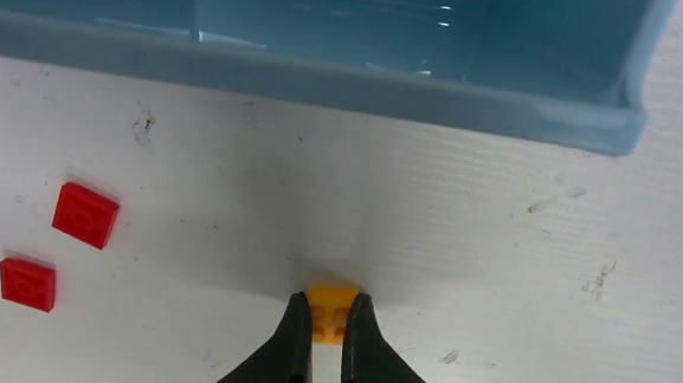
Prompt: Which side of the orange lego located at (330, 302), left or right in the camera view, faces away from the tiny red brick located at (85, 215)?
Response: Right

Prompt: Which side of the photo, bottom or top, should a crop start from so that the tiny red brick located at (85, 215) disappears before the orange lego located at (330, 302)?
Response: Top

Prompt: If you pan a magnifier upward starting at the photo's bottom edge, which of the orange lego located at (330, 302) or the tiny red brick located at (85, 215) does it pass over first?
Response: The orange lego

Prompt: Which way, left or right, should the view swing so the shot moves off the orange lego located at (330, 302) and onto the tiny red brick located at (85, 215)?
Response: Left

